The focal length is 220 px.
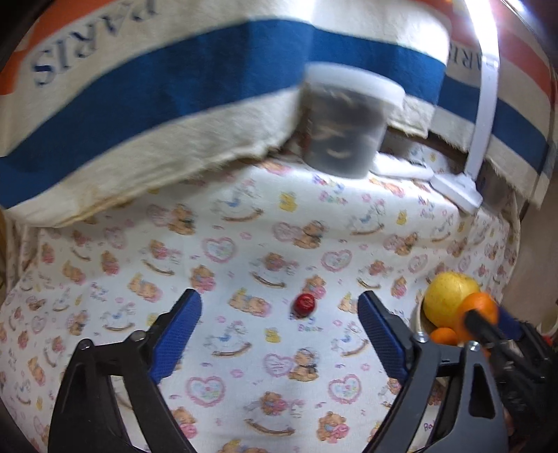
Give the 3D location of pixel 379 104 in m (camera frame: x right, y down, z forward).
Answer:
(0.092, -0.115, 0.151)

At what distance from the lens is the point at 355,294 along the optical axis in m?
0.258

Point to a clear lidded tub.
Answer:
(344, 122)

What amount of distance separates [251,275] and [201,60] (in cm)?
21.6

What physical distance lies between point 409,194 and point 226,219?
7.92 inches

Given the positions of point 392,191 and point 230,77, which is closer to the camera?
point 230,77

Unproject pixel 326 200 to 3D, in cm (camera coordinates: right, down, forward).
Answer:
(4.6, -3.1, 19.6)

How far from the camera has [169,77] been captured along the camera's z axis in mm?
104

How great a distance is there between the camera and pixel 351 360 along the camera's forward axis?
0.621 ft

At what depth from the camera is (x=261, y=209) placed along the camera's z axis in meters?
0.198

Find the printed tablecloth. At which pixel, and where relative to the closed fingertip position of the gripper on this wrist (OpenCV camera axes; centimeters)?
(244, 244), offset (-3.5, -2.3, 9.3)

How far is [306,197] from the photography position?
0.636 ft

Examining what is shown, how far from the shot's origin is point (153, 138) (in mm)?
124

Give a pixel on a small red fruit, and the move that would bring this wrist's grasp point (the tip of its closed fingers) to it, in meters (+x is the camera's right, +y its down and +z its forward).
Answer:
[303,303], offset (0.029, 0.044, 0.097)

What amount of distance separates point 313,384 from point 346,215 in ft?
0.560

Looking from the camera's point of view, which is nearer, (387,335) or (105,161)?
(387,335)

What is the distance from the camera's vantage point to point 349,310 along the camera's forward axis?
245mm

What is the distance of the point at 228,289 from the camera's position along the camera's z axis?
0.780 feet

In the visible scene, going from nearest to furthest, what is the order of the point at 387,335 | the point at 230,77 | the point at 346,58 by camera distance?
the point at 387,335
the point at 230,77
the point at 346,58

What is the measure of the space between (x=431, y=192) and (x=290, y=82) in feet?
0.740
